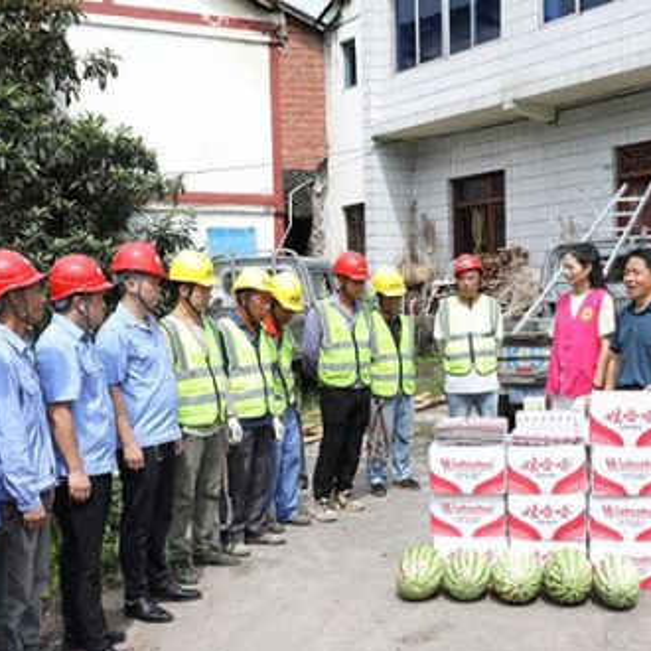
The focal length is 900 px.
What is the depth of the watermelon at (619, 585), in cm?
501.6
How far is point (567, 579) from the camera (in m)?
5.094
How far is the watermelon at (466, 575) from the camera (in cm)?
521.9
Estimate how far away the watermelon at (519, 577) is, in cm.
514.8
